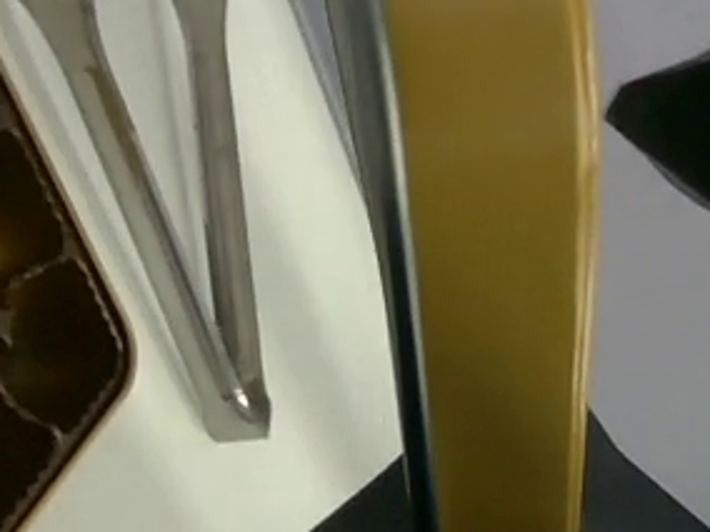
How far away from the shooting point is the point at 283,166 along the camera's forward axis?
58.9cm

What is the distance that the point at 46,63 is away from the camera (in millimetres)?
408

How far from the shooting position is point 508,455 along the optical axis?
0.211 feet

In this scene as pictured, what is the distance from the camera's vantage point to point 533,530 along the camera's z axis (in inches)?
2.71

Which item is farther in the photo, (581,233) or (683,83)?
(683,83)

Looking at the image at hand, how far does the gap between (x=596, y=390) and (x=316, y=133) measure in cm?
38.6

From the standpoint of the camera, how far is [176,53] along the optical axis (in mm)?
499

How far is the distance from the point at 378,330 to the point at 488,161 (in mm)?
634

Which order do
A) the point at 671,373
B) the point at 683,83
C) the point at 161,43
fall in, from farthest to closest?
1. the point at 671,373
2. the point at 161,43
3. the point at 683,83

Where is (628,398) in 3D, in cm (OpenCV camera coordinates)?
(24.7, 12.0, 86.3)

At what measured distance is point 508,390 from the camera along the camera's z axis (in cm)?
6.2

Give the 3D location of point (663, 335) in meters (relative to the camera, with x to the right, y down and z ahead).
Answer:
(0.266, 0.061, 0.819)

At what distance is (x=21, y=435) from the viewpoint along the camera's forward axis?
0.994 ft

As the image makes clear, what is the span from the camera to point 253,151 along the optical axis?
558 mm

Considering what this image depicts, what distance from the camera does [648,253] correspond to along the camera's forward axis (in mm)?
788

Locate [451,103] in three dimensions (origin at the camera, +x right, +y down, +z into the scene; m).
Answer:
(0.005, -0.009, 0.054)

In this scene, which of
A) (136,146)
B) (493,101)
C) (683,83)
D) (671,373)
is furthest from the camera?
(671,373)

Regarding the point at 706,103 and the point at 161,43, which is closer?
the point at 706,103

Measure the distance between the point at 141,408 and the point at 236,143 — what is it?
141 mm

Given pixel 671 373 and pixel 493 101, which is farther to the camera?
pixel 671 373

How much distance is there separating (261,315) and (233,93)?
0.121 m

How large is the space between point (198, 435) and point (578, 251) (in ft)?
1.386

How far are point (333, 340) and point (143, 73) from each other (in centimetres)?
21.6
